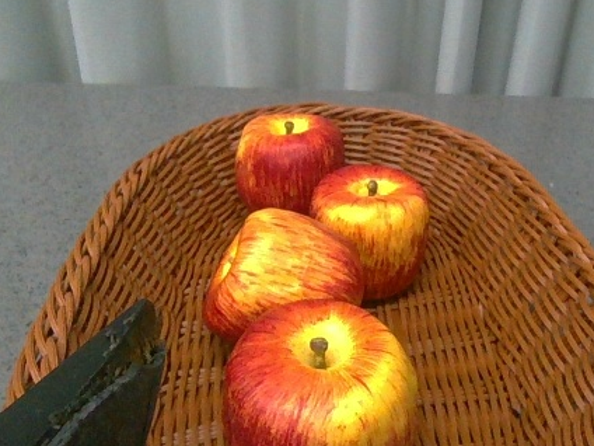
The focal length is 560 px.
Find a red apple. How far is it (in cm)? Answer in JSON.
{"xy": [285, 150], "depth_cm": 32.5}
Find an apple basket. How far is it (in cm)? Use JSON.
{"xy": [509, 326], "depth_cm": 28.1}
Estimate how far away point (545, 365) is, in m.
0.248
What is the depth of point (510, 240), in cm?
30.9
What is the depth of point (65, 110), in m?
0.571
